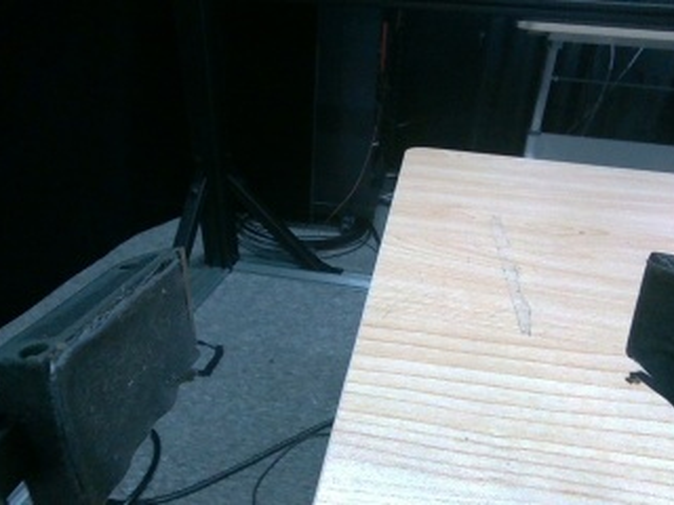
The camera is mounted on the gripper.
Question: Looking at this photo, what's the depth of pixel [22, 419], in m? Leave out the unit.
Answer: 0.061

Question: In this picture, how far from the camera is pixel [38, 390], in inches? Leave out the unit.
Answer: 2.3

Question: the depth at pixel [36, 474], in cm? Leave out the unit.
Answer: 6.3

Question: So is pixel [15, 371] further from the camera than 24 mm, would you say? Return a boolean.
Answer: true

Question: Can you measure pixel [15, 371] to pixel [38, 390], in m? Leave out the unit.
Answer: 0.004

